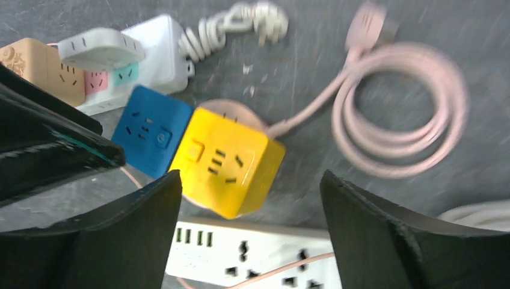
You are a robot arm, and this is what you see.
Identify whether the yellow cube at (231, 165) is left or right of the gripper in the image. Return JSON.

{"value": "left"}

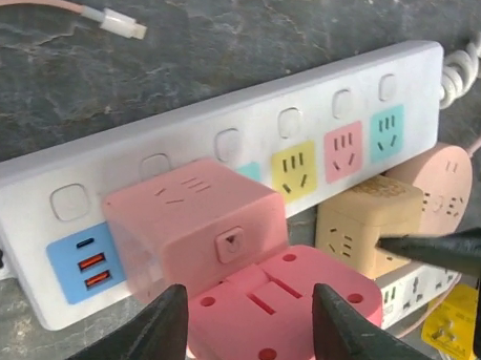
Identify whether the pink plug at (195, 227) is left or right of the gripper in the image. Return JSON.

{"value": "left"}

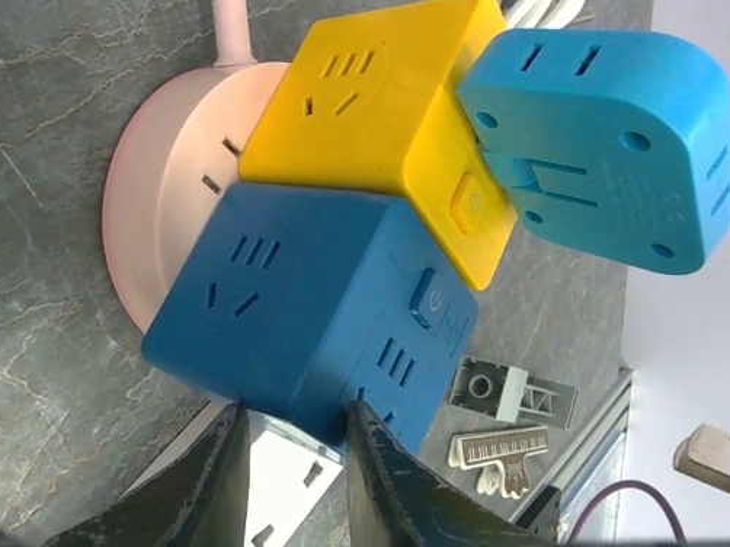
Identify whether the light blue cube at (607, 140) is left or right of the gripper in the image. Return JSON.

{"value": "right"}

